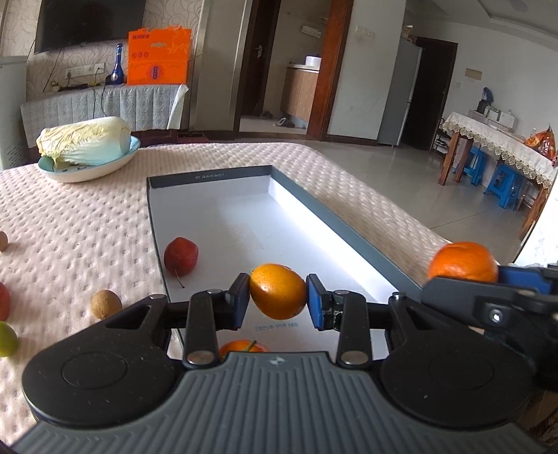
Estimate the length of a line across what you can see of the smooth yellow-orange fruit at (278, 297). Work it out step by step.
Actual size: about 3.1 cm
Edge pixels: (278, 264), (278, 320)
Apparent size = 320 - 264 = 56 px
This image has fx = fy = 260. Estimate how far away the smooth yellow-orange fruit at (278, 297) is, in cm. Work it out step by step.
Distance from the camera = focal length * actual size / apparent size = 260 * 3.1 / 56 = 14.4 cm
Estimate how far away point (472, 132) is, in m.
1.746
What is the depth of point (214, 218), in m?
0.295
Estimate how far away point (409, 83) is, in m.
2.762
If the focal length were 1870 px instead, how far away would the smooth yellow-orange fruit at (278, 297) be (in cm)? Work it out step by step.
Distance from the camera = focal length * actual size / apparent size = 1870 * 3.1 / 56 = 103.5 cm
